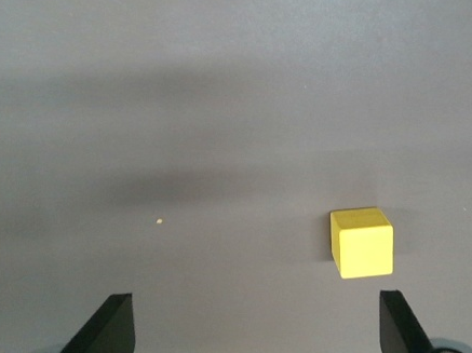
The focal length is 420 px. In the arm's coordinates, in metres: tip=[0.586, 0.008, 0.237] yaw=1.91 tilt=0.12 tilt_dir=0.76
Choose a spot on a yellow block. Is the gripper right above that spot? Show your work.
Yellow block: pixel (363, 241)
Where the gripper would land: (257, 152)
Error right in the picture ≈ 0.093 m
Error up in the picture ≈ -0.075 m
Picture right, in the arm's axes = (cos(yaw), sin(yaw)) = (cos(1.91), sin(1.91)) = (-0.333, 0.943)
Picture up, in the arm's axes = (-sin(yaw), cos(yaw)) = (-0.943, -0.333)
Move = error right × picture right + error up × picture up = 0.093 × (-0.333, 0.943) + (-0.075) × (-0.943, -0.333) = (0.040, 0.113) m
New position = tip + move = (0.586, 0.008) + (0.040, 0.113) = (0.626, 0.121) m
Length of the move = √(0.040² + 0.113²) = 0.120 m
Lined up (within 0.02 m)? 0.120 ≥ 0.02, so no
